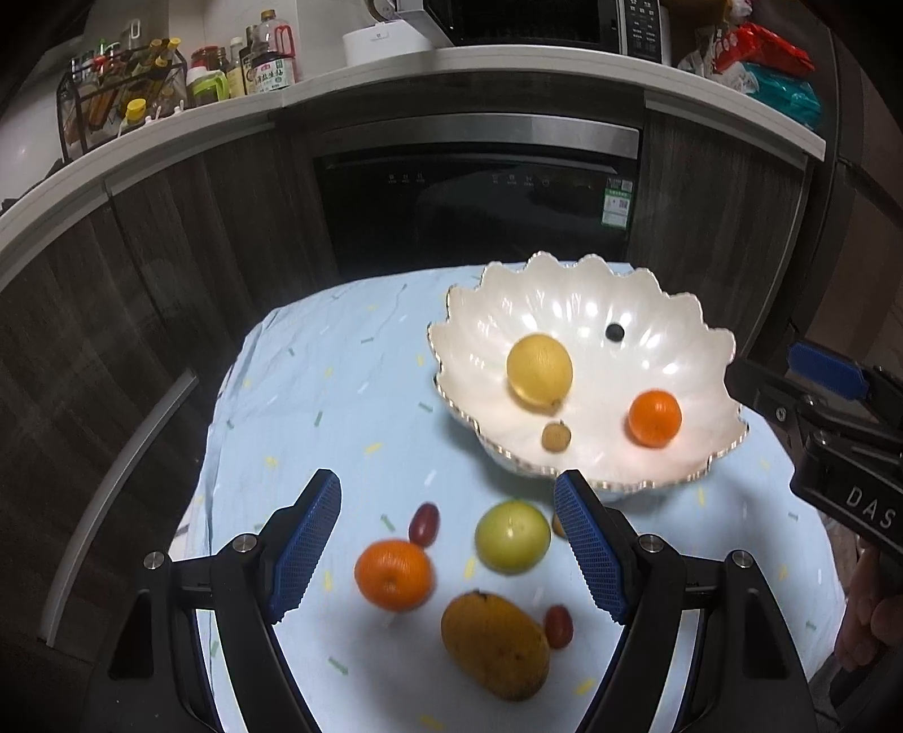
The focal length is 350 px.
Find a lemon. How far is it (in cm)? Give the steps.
Pixel: (538, 370)
Opposite edges: (519, 402), (559, 342)
Size in pixels = sqrt((559 - 519)^2 + (402 - 342)^2) = 72 px
Actual size: about 5.8 cm
Depth = focal length * actual size / size in pixels = 350 * 5.8 / 72 = 28.2 cm
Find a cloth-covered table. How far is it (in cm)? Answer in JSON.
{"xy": [338, 384], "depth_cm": 32.6}
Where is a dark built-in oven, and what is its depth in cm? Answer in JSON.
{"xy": [480, 197], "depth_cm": 52.1}
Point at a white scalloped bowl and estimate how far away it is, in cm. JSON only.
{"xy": [485, 315], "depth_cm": 32.8}
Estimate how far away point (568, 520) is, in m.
0.099
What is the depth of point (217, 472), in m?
0.253
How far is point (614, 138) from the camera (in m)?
0.369
